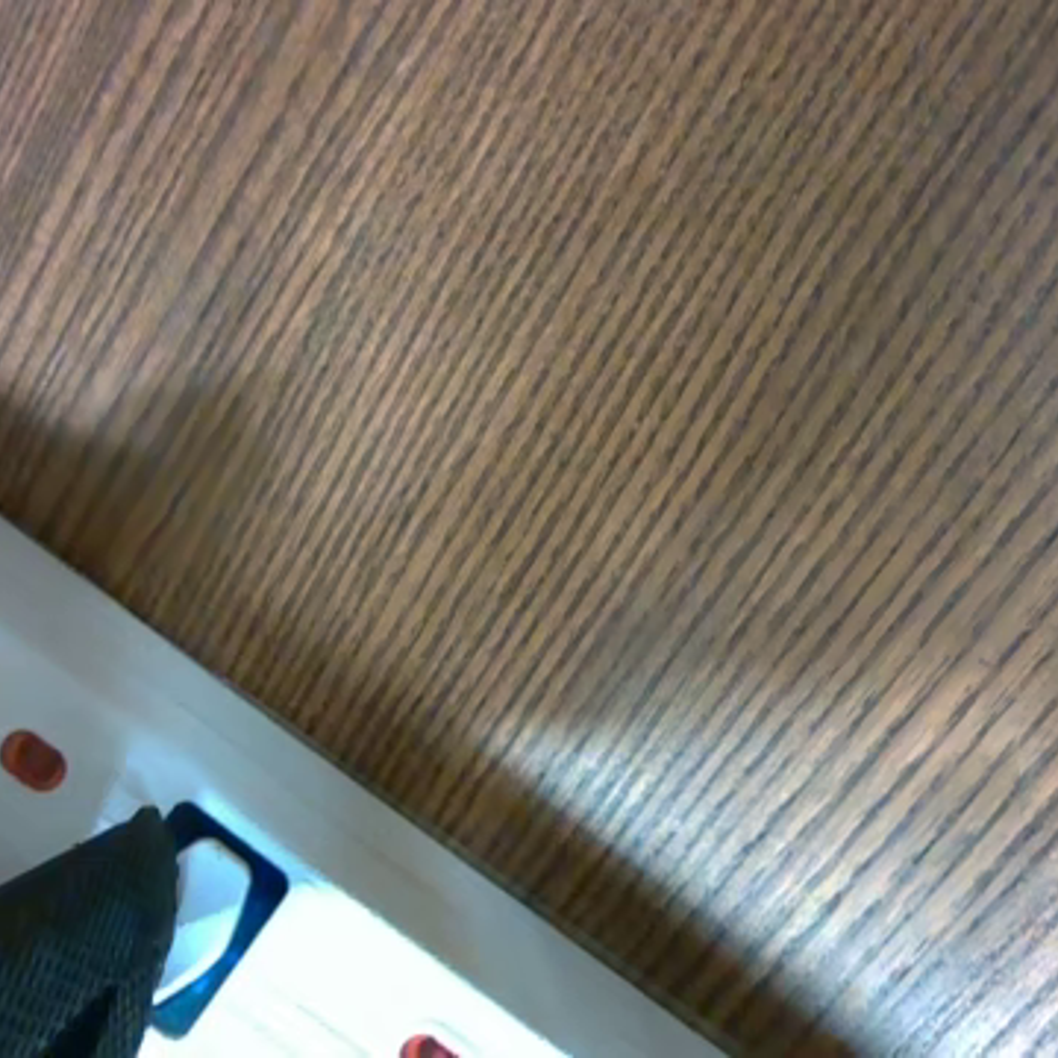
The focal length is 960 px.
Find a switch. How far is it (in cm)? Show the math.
Pixel: (216, 877)
Endpoints: (196, 978), (220, 845)
Size in pixels = sqrt((220 - 196)^2 + (978 - 845)^2) = 135 px
Actual size: about 1.4 cm
Distance = focal length * actual size / size in pixels = 960 * 1.4 / 135 = 10.0 cm
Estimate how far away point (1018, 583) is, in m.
0.10
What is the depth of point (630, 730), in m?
0.11
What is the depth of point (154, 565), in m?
0.12
